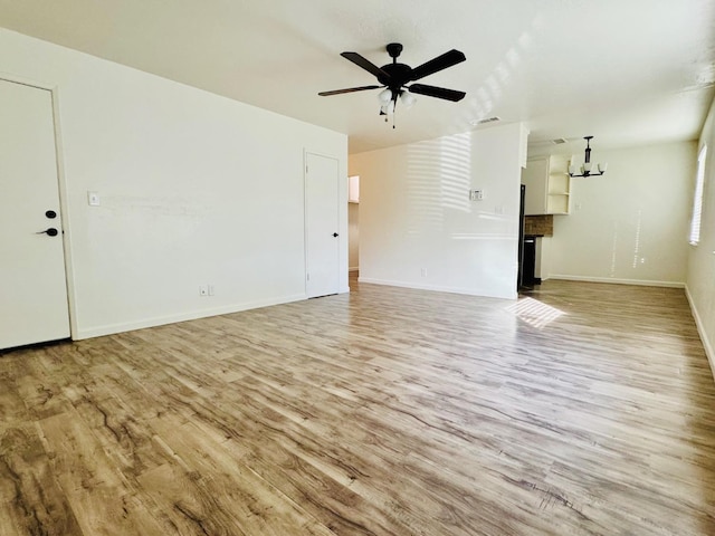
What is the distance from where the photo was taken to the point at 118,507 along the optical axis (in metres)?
1.22

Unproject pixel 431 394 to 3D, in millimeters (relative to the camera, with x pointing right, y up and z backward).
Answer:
(442, -755, -2078)

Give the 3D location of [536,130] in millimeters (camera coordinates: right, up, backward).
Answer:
(2684, 2065, -5227)

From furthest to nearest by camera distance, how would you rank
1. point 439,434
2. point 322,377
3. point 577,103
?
point 577,103 > point 322,377 > point 439,434

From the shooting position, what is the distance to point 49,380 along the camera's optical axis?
2.28 meters

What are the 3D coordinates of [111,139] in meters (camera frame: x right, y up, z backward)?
(-2.27, 1.19, -3.22)

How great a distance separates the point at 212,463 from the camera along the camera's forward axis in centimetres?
145

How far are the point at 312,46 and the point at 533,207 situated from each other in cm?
564

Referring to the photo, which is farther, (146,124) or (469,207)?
(469,207)

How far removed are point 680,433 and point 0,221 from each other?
4618 mm

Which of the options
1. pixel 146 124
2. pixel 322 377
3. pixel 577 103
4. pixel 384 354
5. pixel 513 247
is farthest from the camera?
pixel 513 247

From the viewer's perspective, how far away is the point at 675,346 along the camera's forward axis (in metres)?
2.97

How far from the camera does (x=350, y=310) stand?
4.37 metres

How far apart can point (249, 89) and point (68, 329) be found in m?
2.93

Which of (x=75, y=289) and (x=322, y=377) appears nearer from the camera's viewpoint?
(x=322, y=377)

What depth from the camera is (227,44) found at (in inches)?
113

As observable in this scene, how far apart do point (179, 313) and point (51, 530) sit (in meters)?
2.83

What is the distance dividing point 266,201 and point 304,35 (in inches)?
86.0

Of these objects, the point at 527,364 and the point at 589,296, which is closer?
the point at 527,364

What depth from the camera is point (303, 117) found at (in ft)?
15.5

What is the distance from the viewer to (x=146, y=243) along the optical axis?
138 inches

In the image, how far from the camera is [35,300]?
9.55 feet

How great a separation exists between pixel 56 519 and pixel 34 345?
248cm
